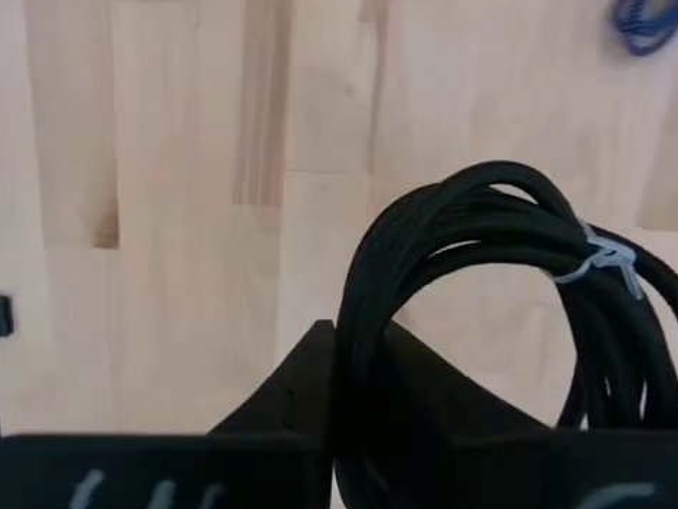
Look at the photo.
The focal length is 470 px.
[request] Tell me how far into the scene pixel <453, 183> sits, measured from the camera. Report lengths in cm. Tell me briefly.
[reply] 9.8cm or so.
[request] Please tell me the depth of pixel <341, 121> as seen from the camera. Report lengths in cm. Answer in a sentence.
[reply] I'd say 24.3cm.
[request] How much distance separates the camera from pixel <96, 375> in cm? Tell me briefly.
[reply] Estimated at 28.1cm.
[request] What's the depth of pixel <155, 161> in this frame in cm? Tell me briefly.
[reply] Depth: 24.9cm.
